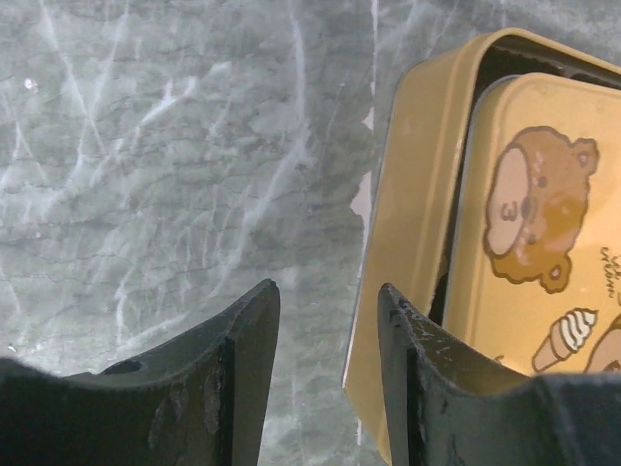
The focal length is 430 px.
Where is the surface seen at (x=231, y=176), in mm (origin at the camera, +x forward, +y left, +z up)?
(187, 33, 24)

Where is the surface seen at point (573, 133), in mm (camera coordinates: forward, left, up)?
(150, -96, 37)

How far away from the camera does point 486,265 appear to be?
0.15m

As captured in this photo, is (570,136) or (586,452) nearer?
(586,452)

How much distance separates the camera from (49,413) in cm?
4.0

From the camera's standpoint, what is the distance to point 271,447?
21.3 cm

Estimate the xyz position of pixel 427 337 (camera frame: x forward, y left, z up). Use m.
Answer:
(0.092, -0.026, -0.023)

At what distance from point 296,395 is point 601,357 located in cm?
14.1

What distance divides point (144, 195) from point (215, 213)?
2.9cm

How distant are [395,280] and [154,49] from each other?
0.431 feet

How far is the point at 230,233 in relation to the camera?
0.19m

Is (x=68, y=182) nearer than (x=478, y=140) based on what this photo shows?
No

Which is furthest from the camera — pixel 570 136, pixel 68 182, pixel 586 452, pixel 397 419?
pixel 68 182

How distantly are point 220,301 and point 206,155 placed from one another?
6.4 centimetres

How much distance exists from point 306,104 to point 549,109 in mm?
98

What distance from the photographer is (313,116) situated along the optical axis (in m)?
0.19

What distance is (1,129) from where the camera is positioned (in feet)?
0.54

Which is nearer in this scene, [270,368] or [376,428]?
[270,368]

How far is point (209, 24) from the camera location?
175 millimetres

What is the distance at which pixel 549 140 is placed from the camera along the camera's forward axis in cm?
14.8

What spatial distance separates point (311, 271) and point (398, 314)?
9.9 cm

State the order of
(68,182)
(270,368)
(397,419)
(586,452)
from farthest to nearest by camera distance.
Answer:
(68,182) → (270,368) → (397,419) → (586,452)

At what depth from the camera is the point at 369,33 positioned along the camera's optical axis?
0.632 feet
